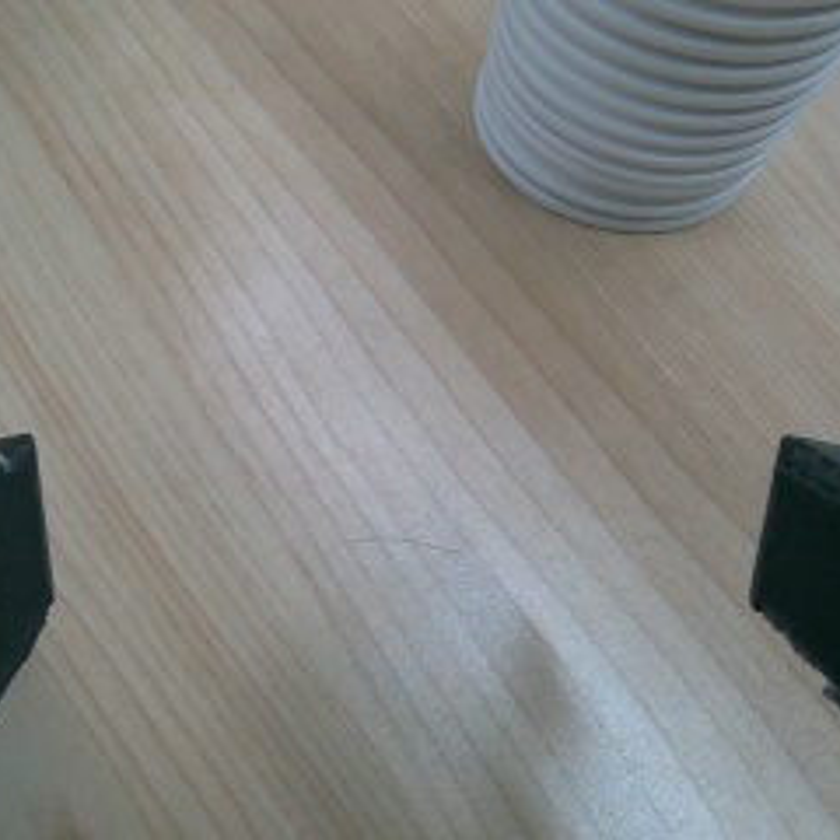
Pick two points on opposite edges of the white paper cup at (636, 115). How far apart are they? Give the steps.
Real span ≈ 6.8 cm
Opposite edges: (477, 115), (799, 115)
Span in the image = 799 - 477 = 322 px
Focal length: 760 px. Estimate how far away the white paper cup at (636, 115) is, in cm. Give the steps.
Depth = focal length * real span / span in the image = 760 * 6.8 / 322 = 16.0 cm
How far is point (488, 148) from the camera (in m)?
0.186
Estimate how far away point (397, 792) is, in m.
0.126
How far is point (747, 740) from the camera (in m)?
0.132
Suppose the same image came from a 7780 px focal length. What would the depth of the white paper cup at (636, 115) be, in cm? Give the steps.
Depth = focal length * real span / span in the image = 7780 * 6.8 / 322 = 164.3 cm
